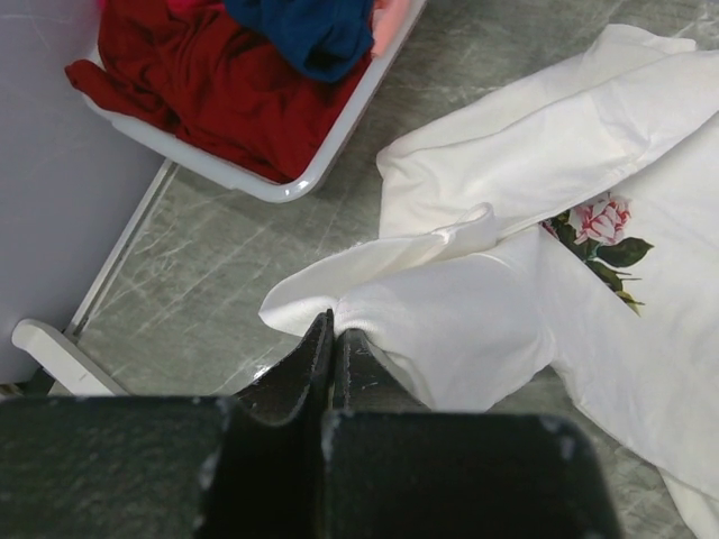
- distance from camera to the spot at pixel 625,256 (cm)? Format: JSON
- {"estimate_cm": 39.9}
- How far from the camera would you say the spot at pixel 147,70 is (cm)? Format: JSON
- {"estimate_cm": 39.1}
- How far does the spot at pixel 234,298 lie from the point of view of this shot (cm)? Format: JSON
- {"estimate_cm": 45.8}
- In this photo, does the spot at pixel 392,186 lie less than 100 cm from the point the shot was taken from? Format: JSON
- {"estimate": true}
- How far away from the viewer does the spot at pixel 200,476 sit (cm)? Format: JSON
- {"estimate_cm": 3.2}
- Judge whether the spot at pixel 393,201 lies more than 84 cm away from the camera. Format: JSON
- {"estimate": false}
